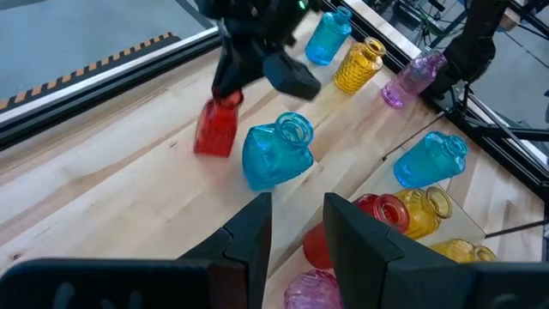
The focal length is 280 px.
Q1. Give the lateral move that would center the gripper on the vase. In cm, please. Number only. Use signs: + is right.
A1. -8.9

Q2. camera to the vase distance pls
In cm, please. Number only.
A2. 35.4

